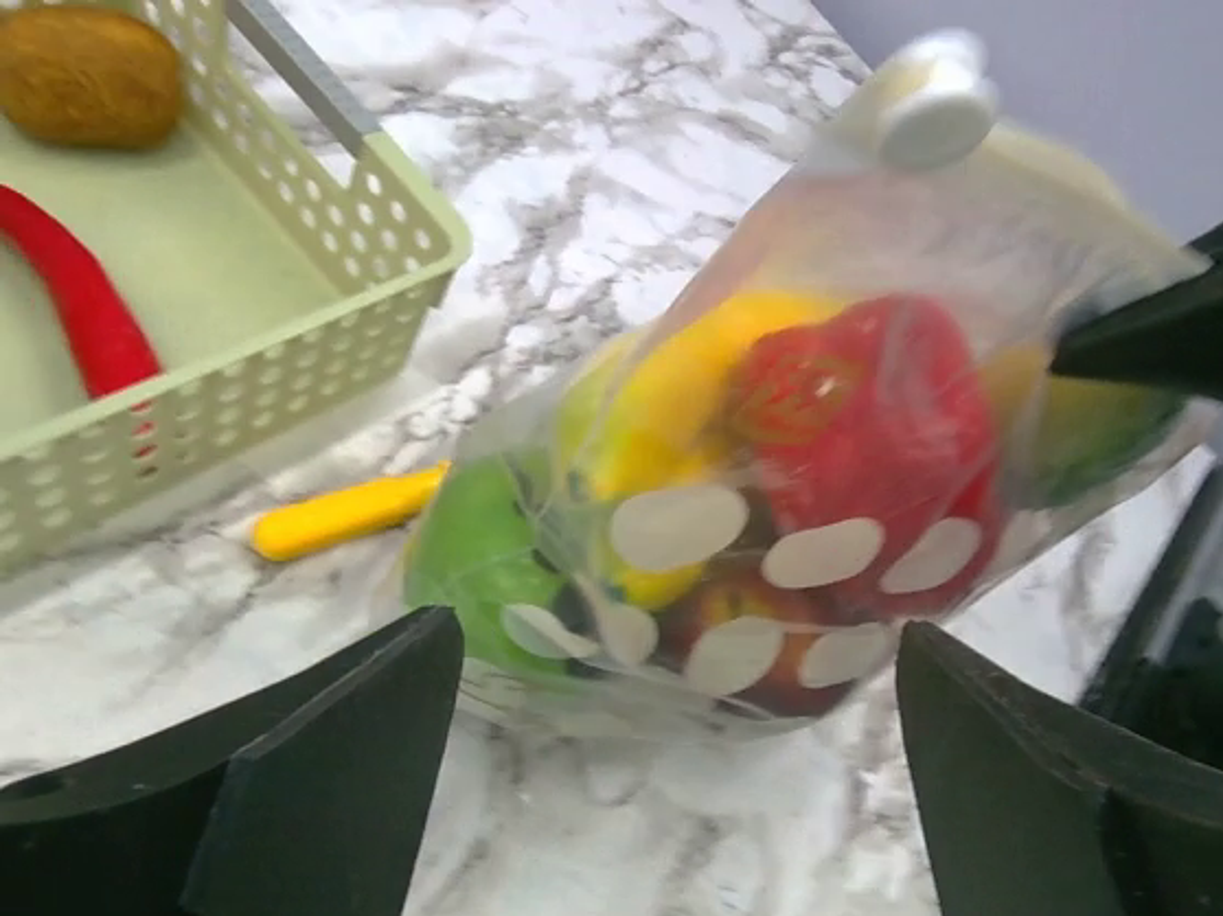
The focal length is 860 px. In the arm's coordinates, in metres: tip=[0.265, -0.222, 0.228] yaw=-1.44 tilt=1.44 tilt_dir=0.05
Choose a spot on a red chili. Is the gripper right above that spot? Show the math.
Red chili: at (115, 356)
Spot straight below the gripper: (423, 852)
Offset right in the image ≈ -0.138 m
Offset up in the image ≈ 0.147 m
Image right, in the arm's axes = (cos(yaw), sin(yaw)) = (cos(-1.44), sin(-1.44)) = (0.130, -0.991)
Image up, in the arm's axes = (-sin(yaw), cos(yaw)) = (0.991, 0.130)
Move = offset right * image right + offset up * image up = -0.138 * (0.130, -0.991) + 0.147 * (0.991, 0.130) = (0.128, 0.156) m
Goal = tip + move = (0.265, -0.222) + (0.128, 0.156) = (0.393, -0.066) m
Distance to move = sqrt(0.128^2 + 0.156^2) = 0.202 m
Lined up (within 0.02 m)? 0.202 >= 0.02, so no
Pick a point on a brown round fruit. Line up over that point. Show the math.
Brown round fruit: at (90, 77)
Spot straight below the gripper: (423, 852)
Offset right in the image ≈ -0.180 m
Offset up in the image ≈ 0.262 m
Image right, in the arm's axes = (cos(yaw), sin(yaw)) = (cos(-1.44), sin(-1.44)) = (0.130, -0.991)
Image up, in the arm's axes = (-sin(yaw), cos(yaw)) = (0.991, 0.130)
Move = offset right * image right + offset up * image up = -0.180 * (0.130, -0.991) + 0.262 * (0.991, 0.130) = (0.236, 0.212) m
Goal = tip + move = (0.265, -0.222) + (0.236, 0.212) = (0.501, -0.010) m
Distance to move = sqrt(0.236^2 + 0.212^2) = 0.317 m
Lined up before moving (within 0.02 m)? 0.317 >= 0.02, so no
